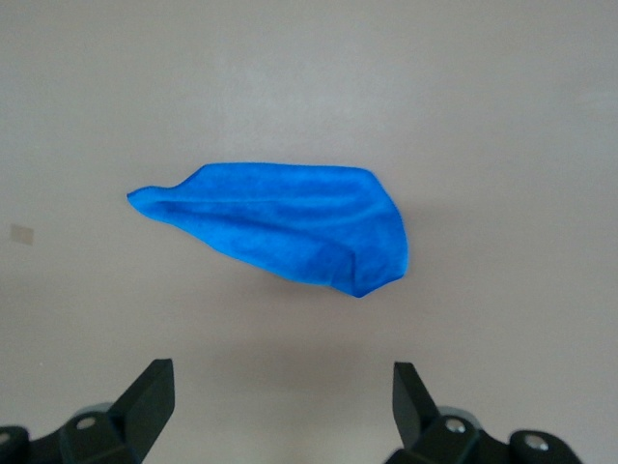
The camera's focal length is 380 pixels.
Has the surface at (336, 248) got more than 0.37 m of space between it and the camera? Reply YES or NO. YES
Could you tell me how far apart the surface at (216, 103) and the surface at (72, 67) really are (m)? The distance of the surface at (216, 103) from the surface at (72, 67) is about 0.180 m.
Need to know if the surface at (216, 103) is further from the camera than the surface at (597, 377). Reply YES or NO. NO
